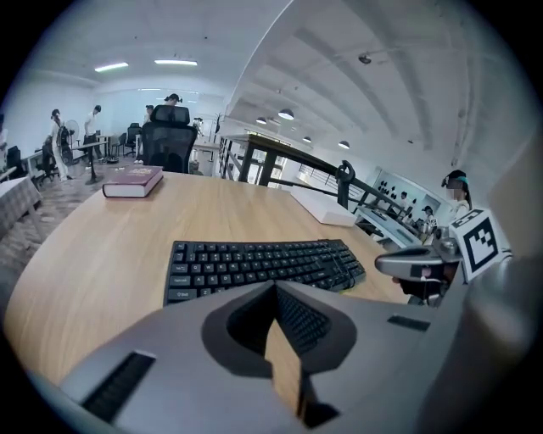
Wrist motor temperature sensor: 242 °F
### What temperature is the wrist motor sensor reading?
The wrist motor temperature sensor reads 242 °F.

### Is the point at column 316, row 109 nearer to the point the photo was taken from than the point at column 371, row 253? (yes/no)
No

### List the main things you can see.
Desk, keyboard, book, white box, office chair, people, ceiling lights

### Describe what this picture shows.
A wide-angle view over a gripper shows a wooden desk with a black keyboard, a dark red book and a flat white object, in a large white room with chairs and several people in the background.

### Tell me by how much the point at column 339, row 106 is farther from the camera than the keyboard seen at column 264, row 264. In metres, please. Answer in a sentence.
The depth of the point at column 339, row 106 minus the depth of the keyboard seen at column 264, row 264 comes out to 3.148 m.

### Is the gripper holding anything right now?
No, the gripper doesn't appear to be holding anything.

